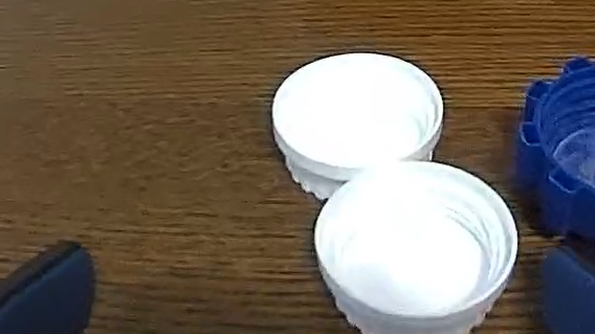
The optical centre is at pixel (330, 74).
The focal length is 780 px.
<question>x, y, z in centimeters of the white jar lid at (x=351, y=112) relative to the camera (x forward, y left, z up)?</question>
<answer>18.8, -0.7, -1.3</answer>
